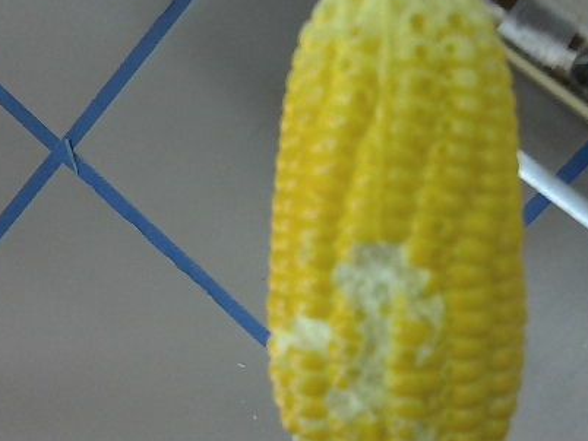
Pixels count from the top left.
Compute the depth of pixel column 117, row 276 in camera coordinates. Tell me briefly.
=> The distance from the camera to pixel column 117, row 276 is 46.6 cm.
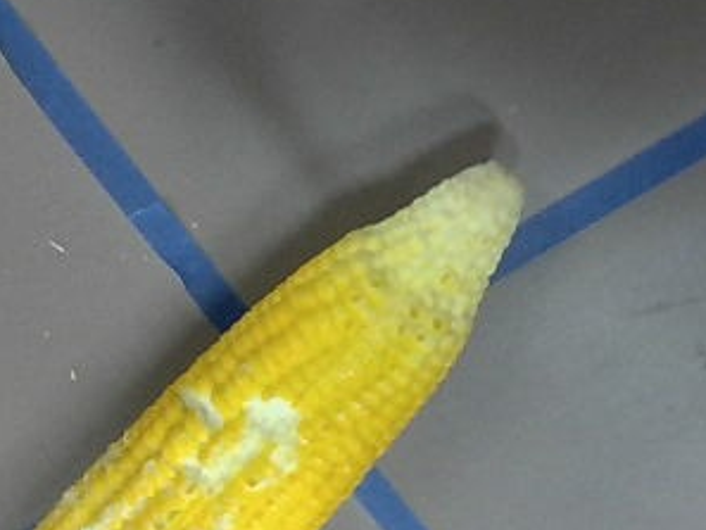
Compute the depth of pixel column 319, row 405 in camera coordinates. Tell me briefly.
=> The distance from the camera to pixel column 319, row 405 is 24.3 cm.
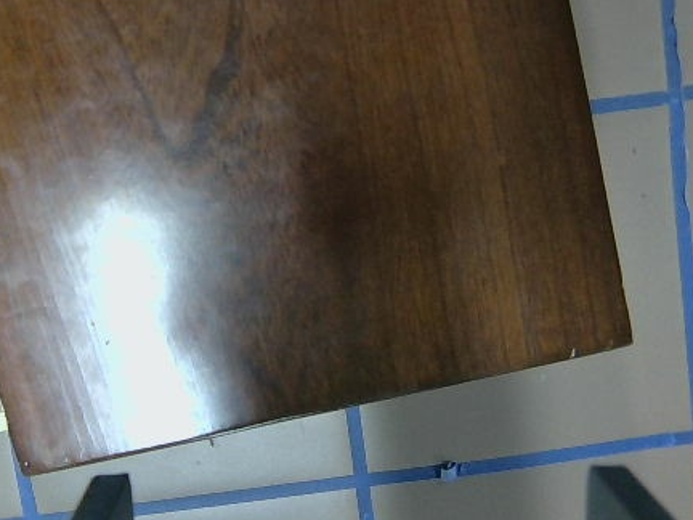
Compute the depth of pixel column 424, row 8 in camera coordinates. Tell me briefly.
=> The distance from the camera to pixel column 424, row 8 is 27.5 cm.
